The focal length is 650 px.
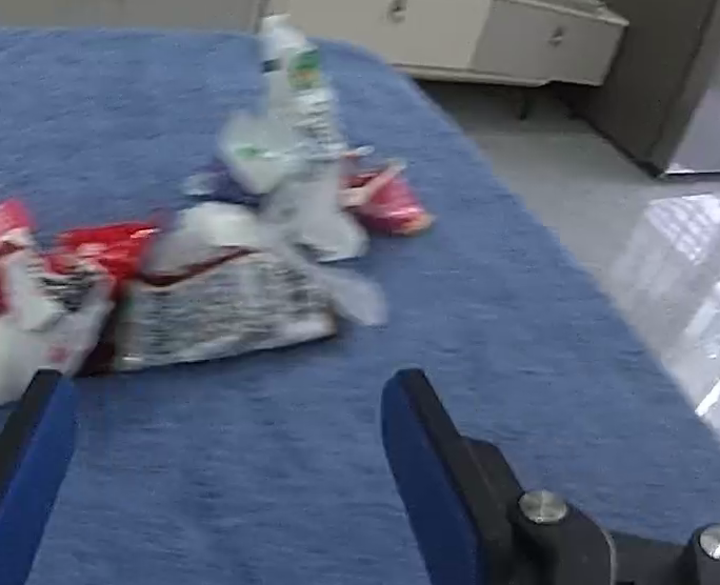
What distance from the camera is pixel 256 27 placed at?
4.069 feet

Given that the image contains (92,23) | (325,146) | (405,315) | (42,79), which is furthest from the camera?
(92,23)

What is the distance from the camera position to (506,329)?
31.7cm

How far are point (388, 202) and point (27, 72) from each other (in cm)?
24.9

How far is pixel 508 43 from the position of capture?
1.605m

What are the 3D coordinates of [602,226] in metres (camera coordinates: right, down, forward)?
(0.599, -0.143, 1.503)

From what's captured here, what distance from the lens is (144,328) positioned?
0.218 m

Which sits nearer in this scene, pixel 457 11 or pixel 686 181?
pixel 457 11

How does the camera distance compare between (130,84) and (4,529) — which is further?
(130,84)

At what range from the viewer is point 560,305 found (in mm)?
347

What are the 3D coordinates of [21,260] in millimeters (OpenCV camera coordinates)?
(-110, -9, 191)

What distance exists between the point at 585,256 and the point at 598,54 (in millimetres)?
798

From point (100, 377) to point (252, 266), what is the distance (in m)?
0.071

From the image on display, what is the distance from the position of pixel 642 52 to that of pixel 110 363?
1.971 metres

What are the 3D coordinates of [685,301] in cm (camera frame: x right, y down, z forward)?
(76.4, 4.1, 137.4)

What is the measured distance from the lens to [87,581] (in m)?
0.171

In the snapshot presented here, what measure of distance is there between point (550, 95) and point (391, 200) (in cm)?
196.6

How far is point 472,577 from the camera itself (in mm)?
78

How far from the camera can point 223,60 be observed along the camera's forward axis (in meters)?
0.440

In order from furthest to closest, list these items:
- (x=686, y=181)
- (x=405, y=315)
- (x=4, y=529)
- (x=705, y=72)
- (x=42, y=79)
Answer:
1. (x=686, y=181)
2. (x=705, y=72)
3. (x=42, y=79)
4. (x=405, y=315)
5. (x=4, y=529)

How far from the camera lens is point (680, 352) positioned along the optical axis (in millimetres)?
1217

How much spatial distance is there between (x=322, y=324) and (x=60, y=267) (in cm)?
11.0

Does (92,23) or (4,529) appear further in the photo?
(92,23)
